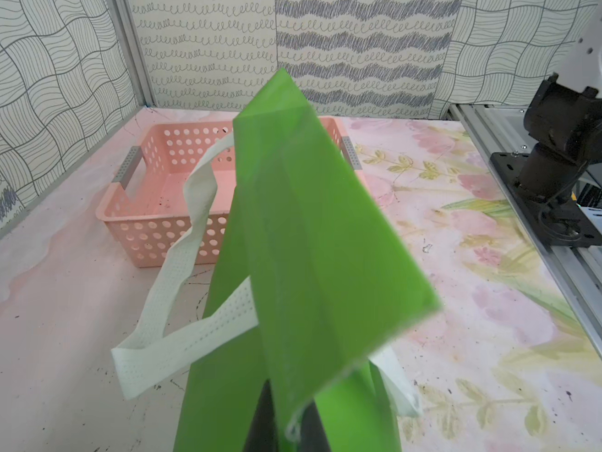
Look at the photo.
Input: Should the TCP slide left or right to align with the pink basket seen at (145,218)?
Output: Left.
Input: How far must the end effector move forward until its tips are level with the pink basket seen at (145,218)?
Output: Approximately 22.0 cm.
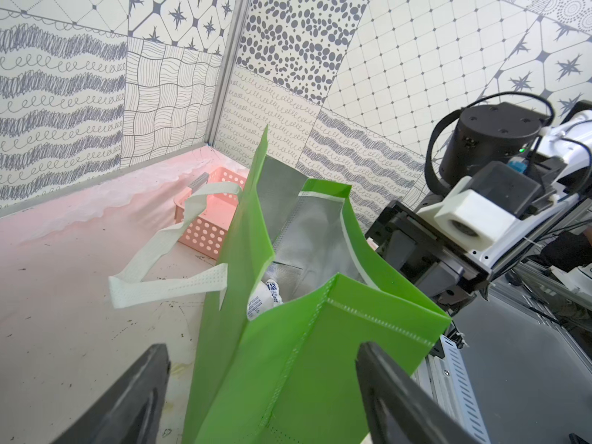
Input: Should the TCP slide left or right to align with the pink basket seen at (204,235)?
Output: Left.
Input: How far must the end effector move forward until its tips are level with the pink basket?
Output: Approximately 33.0 cm.
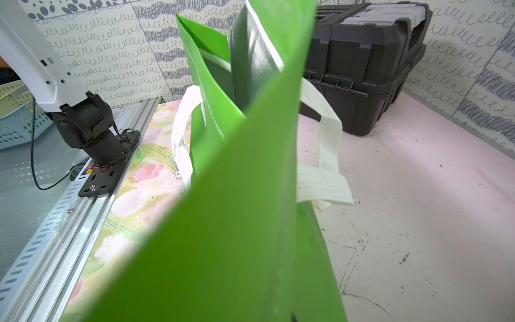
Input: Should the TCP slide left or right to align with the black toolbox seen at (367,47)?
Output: Right.
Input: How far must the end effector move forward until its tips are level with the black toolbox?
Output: Approximately 25.5 cm.
